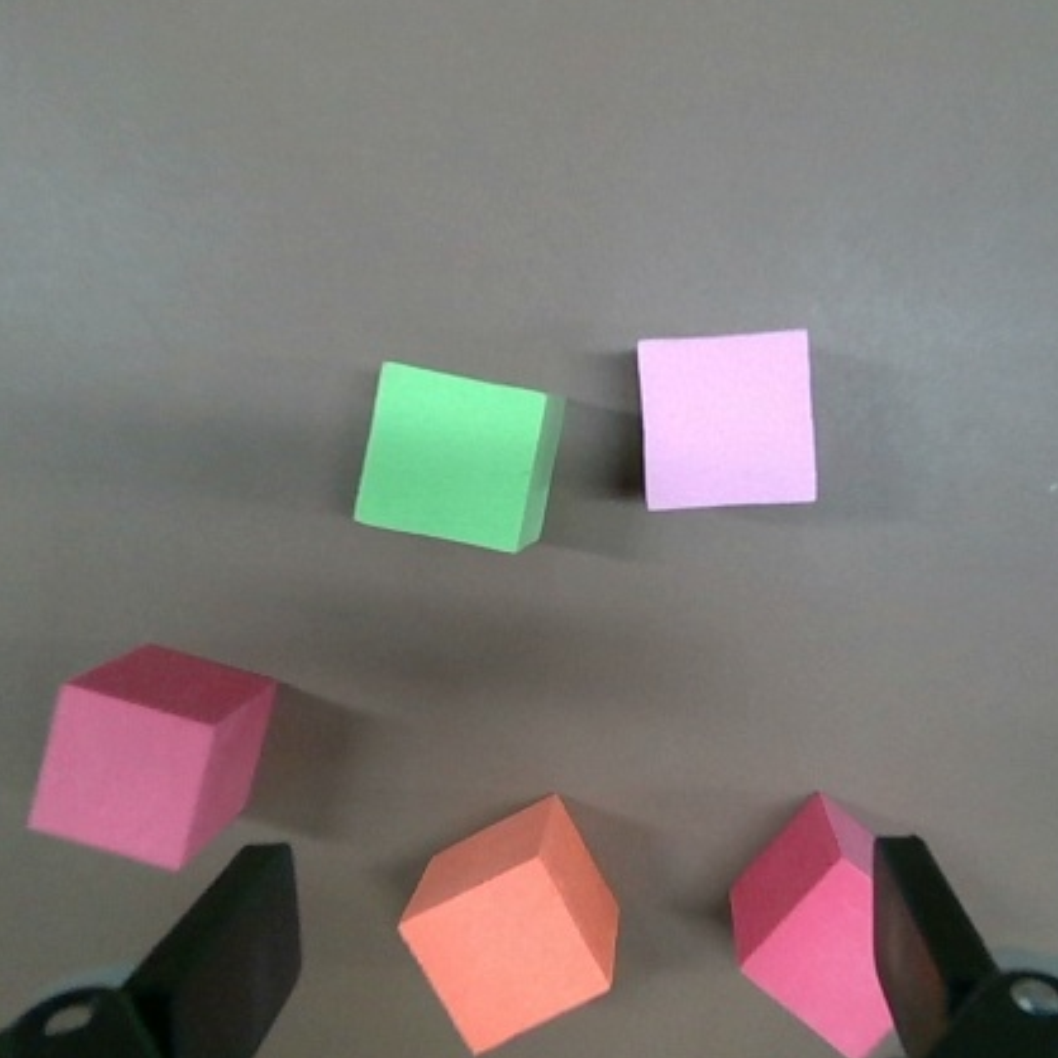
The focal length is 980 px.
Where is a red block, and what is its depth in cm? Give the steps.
Position in the image: (826, 927)
Opposite edges: (796, 813), (818, 1035)
Size in the image = √((818 − 796)² + (1035 − 813)²) = 223 px
True size ≈ 8.3 cm
Distance from the camera = focal length × true size / size in the image = 980 × 8.3 / 223 = 36.5 cm
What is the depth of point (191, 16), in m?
0.40
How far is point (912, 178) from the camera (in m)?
0.39
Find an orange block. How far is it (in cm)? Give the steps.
Position in the image: (512, 922)
Opposite edges: (424, 974), (605, 879)
Size in the image = √((605 − 424)² + (974 − 879)²) = 204 px
True size ≈ 8.1 cm
Distance from the camera = focal length × true size / size in the image = 980 × 8.1 / 204 = 38.9 cm
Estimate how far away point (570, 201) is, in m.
0.40
